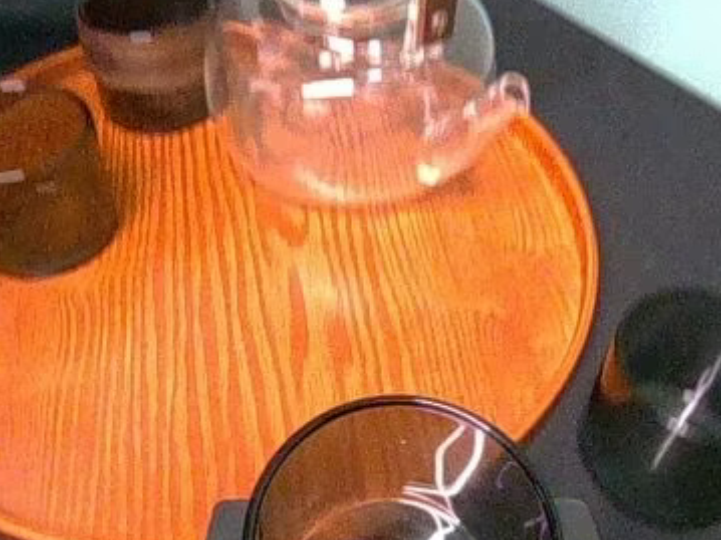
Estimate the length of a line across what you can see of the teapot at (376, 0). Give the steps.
Actual size ≈ 12.4 cm
Endpoints: (219, 0), (478, 0)
Size in the image = 478 − 219 = 259 px
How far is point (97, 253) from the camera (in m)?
0.359
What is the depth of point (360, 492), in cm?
20.2
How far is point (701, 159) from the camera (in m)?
0.426
